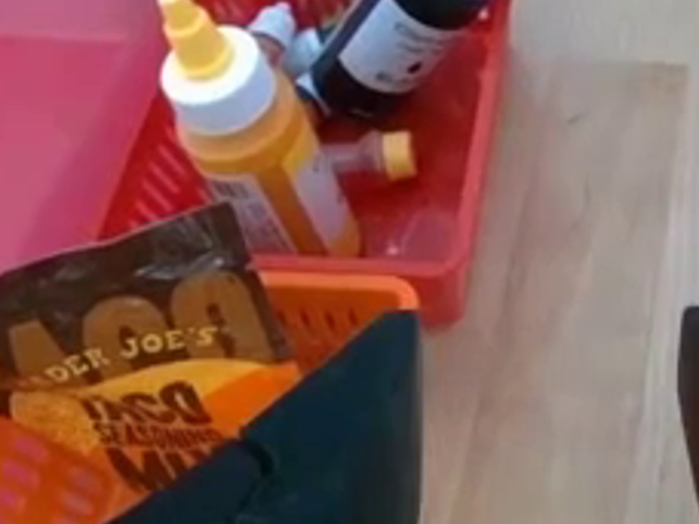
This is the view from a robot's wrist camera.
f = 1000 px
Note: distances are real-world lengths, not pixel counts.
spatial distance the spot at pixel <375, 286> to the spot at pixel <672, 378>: 94 millimeters
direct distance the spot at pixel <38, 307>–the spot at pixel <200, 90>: 74 millimeters
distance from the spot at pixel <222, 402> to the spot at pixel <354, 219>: 112 millimeters
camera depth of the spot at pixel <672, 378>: 282 millimeters
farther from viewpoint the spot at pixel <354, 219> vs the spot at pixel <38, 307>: the spot at pixel <354, 219>
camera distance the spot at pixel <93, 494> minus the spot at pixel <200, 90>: 52 millimeters
